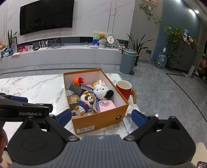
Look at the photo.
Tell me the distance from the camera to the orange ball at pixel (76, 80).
About 501 mm

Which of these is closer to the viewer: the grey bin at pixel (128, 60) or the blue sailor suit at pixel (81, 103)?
The blue sailor suit

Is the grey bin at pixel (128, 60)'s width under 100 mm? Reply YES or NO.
NO

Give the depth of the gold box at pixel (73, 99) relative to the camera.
About 432 mm

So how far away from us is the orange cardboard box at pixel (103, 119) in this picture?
About 341 mm

